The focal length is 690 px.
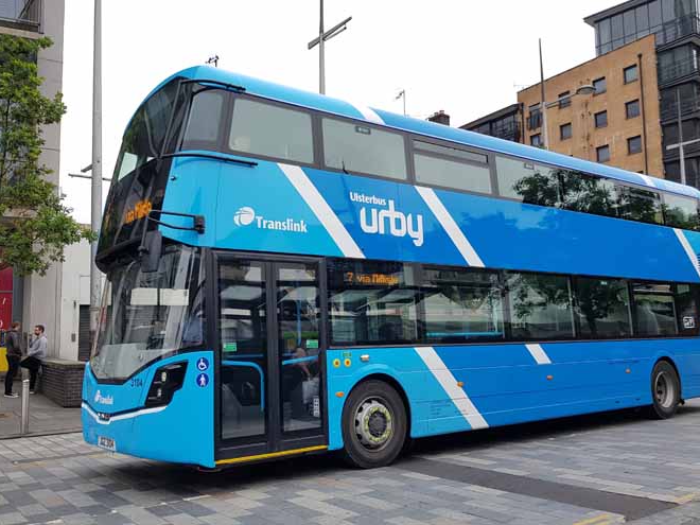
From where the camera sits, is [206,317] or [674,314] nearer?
[206,317]

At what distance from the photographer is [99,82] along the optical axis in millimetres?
14539

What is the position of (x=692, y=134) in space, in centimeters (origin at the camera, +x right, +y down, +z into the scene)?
(2285, -857, 4613)

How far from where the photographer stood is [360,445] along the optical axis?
8.33 metres

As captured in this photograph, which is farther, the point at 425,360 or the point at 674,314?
the point at 674,314

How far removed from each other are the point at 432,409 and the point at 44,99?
9710 mm

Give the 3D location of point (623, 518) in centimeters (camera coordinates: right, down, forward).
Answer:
(236, 221, 596)

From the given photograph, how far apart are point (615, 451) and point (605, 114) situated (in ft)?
151

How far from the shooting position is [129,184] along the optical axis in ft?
26.5

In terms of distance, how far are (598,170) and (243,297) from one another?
7.77 meters

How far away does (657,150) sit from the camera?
46626 millimetres

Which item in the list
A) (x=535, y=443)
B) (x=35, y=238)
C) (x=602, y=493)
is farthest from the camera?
(x=35, y=238)

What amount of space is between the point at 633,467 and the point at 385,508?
356cm

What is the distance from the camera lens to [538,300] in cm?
1077

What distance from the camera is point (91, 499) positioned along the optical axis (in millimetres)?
6937

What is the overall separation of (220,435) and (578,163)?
26.7 feet

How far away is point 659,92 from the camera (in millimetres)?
47345

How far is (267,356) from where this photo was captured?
7574 millimetres

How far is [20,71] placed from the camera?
13.2m

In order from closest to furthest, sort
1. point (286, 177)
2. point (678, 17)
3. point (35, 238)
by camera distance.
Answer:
point (286, 177) < point (35, 238) < point (678, 17)

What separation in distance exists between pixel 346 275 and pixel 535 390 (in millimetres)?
3908

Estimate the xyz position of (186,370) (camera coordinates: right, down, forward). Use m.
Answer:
(-1.64, 1.08, 6.89)

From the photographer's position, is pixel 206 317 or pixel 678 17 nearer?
pixel 206 317
